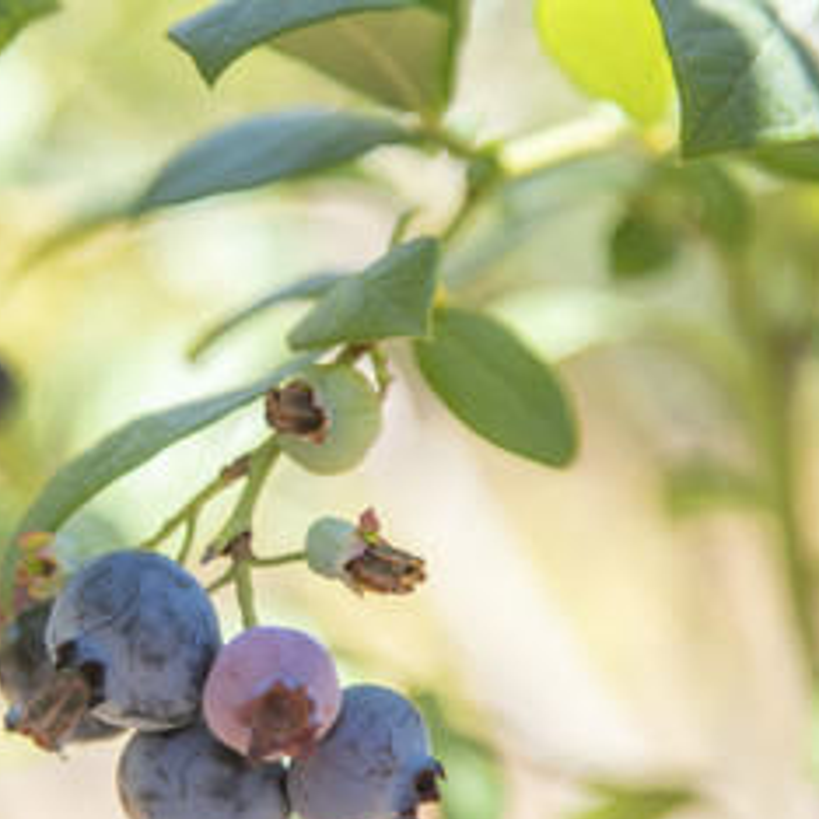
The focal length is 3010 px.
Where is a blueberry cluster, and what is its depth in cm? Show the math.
Location: (211, 715)
Edge pixels: (8, 624), (418, 810)
Apparent size = sqrt((418 - 8)**2 + (810 - 624)**2) = 450 px
Real size ~ 3.5 cm
Depth = focal length * real size / apparent size = 3010 * 3.5 / 450 = 23.4 cm
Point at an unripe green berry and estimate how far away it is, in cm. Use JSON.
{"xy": [327, 418], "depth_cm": 23.5}
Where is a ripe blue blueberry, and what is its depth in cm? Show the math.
Location: (134, 638)
Edge pixels: (96, 561), (180, 726)
Apparent size = sqrt((180 - 96)**2 + (726 - 561)**2) = 185 px
Real size ~ 1.4 cm
Depth = focal length * real size / apparent size = 3010 * 1.4 / 185 = 22.8 cm
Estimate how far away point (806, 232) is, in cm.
32.2
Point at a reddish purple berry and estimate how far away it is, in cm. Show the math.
Location: (271, 694)
Edge pixels: (208, 722), (334, 663)
Apparent size = sqrt((334 - 208)**2 + (722 - 663)**2) = 139 px
Real size ~ 1.1 cm
Depth = focal length * real size / apparent size = 3010 * 1.1 / 139 = 23.8 cm
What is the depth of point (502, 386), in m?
0.250
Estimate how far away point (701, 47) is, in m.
0.229
